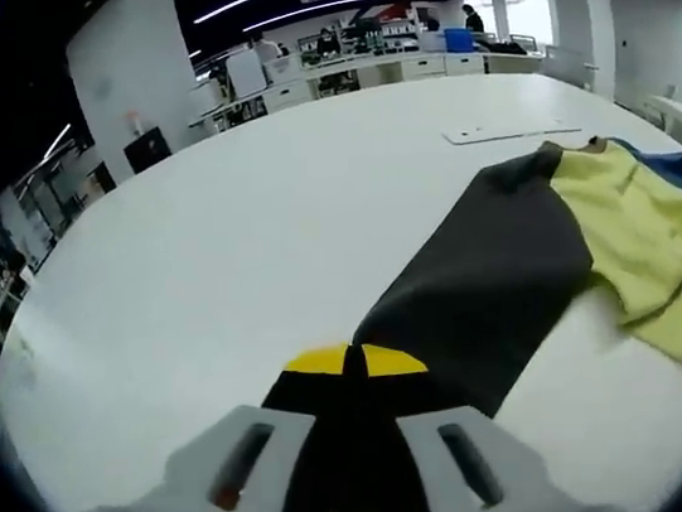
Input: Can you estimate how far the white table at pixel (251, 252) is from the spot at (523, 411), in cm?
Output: 26.6
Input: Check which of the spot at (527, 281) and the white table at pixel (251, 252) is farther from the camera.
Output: white table at pixel (251, 252)
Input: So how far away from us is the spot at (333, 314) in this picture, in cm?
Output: 18.7
